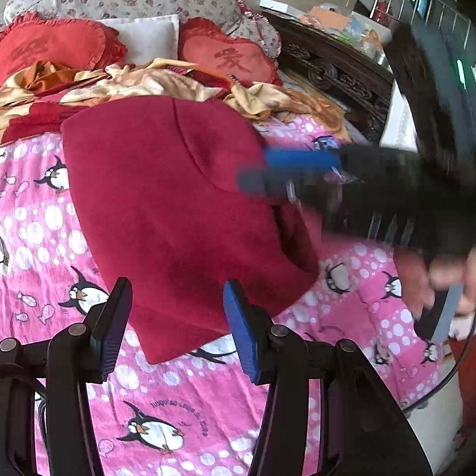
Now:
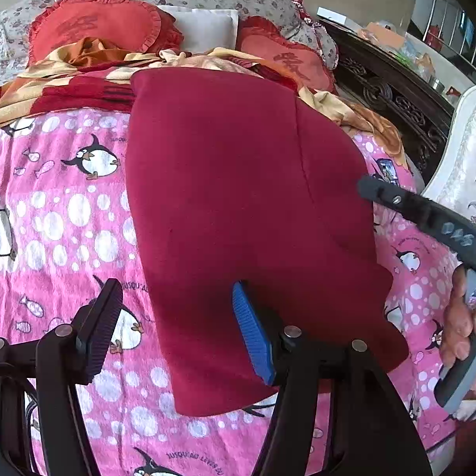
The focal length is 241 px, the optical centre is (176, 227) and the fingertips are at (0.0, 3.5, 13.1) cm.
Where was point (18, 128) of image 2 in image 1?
out of view
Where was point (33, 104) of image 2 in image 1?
[3, 135]
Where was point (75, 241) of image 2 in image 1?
[54, 242]
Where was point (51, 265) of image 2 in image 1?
[38, 264]
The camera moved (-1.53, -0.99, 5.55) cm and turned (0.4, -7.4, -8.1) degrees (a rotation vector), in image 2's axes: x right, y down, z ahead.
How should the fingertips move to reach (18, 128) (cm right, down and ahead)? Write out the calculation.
In image 1: out of view, so can't triangulate
Estimated depth ≈ 19.8 cm
Right of the camera ≈ -16.6 cm
Down from the camera ≈ -10.4 cm
From the fingertips = (right, down, depth) − fingertips = (-16.6, -10.4, 19.8) − (0.0, 3.5, 13.1) = (-16.6, -13.9, 6.7) cm
Is that point where the fingertips would close? no
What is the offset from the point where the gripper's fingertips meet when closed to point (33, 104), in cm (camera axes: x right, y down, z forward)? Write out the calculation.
In image 1: (3, 135)
Lens distortion: too large to triangulate
Estimated depth ≈ 20.4 cm
Right of the camera ≈ -15.7 cm
Down from the camera ≈ -13.5 cm
From the fingertips = (right, down, depth) − fingertips = (-15.7, -13.5, 20.4) − (0.0, 3.5, 13.1) = (-15.7, -17.0, 7.3) cm
Is that point where the fingertips would close? no
